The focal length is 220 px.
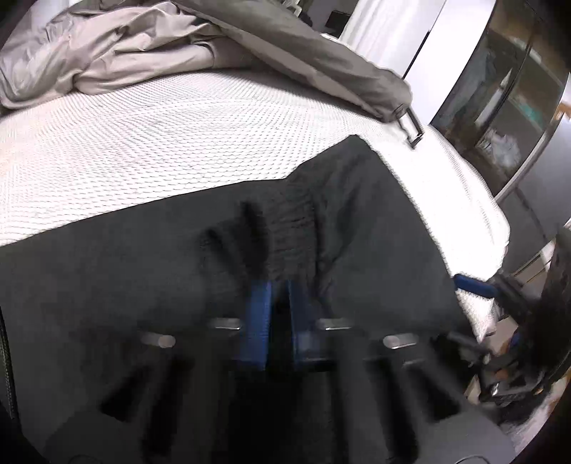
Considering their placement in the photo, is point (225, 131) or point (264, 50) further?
point (264, 50)

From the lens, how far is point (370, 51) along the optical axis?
1481 mm

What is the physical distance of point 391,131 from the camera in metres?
0.55

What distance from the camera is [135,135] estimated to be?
23.6cm

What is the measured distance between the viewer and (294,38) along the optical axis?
0.35m

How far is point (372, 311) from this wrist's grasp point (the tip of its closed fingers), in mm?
72

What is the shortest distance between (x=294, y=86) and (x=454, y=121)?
207.2 cm

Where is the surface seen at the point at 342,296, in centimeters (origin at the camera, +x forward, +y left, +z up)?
(14.0, -4.3, -4.7)

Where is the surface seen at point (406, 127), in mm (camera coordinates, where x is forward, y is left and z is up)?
(604, -433, 340)

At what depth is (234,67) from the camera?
19.38 inches

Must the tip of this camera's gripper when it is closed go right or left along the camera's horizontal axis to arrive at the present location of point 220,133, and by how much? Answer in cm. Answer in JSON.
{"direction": "left", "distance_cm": 8.3}

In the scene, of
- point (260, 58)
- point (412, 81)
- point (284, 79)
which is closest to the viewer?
point (260, 58)

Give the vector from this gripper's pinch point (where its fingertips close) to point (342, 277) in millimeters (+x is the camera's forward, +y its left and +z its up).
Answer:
(15, -44, 0)

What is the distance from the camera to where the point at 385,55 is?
150.5cm

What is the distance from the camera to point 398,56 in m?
1.49

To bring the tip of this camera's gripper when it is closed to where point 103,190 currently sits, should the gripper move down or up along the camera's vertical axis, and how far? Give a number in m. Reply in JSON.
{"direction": "up", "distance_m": 0.073}

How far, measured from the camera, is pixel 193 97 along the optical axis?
1.102ft

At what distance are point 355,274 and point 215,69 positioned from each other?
1.976 feet

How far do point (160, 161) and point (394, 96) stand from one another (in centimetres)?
63.6

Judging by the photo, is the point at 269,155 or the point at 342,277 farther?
the point at 269,155

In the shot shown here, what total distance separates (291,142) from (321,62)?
28.0 cm

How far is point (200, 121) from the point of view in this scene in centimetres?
29.3

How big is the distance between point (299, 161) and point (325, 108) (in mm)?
280

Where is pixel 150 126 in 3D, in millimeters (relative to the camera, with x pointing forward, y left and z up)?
(255, 186, 145)

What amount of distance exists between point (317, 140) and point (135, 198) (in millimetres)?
294

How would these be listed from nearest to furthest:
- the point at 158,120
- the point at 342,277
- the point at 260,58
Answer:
the point at 342,277, the point at 158,120, the point at 260,58

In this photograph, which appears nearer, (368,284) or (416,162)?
(368,284)
